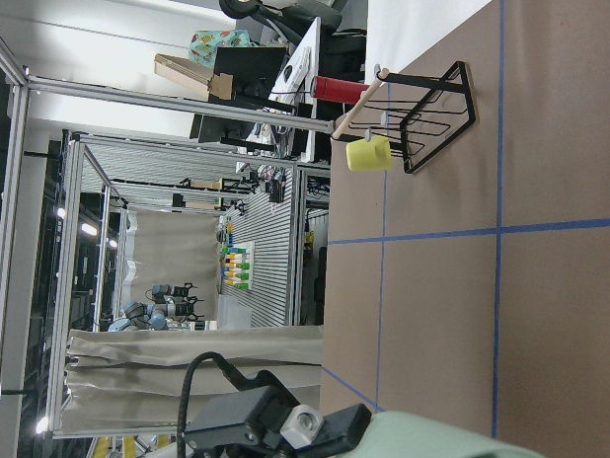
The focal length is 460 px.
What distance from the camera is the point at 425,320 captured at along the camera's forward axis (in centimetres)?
91.3

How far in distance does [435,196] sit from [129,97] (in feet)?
3.067

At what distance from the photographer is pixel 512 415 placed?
2.218 feet

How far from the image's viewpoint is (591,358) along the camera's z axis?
0.560 meters

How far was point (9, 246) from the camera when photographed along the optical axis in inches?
47.16

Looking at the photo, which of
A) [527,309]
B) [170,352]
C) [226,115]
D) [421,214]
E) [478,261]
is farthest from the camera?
[170,352]

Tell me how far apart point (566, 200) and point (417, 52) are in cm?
75.0

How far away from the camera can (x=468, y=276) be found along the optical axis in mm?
796

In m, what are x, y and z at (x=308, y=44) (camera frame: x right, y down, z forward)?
(0.017, -0.904, 2.233)

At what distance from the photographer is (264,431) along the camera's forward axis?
356 millimetres

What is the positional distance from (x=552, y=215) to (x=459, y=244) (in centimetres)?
21.0

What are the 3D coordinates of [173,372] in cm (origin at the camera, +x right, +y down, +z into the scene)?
(-52.9, 57.7, 182.4)

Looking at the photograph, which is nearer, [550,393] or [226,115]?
[550,393]

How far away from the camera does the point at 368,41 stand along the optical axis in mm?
1540

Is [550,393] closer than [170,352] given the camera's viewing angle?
Yes

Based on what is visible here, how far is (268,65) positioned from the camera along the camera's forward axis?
7.030 ft

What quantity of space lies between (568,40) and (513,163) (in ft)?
0.596

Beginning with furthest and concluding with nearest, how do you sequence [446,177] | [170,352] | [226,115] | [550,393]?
[170,352] → [226,115] → [446,177] → [550,393]

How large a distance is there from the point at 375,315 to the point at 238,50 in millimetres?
1440

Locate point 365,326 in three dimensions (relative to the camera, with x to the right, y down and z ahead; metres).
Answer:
(0.157, 0.252, 1.182)

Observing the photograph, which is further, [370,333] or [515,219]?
[370,333]

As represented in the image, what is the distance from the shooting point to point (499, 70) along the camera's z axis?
2.472ft

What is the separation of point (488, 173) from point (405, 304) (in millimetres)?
359
